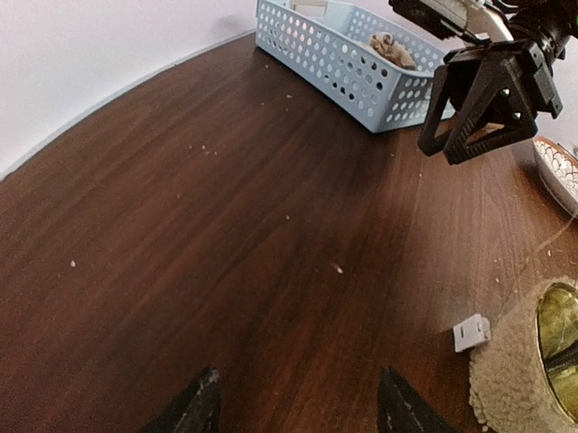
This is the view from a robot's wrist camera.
the surface at 65,147 distance to camera - 22 cm
distance from camera to the surface at 540,64 - 15 cm
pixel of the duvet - No duvet visible
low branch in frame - No
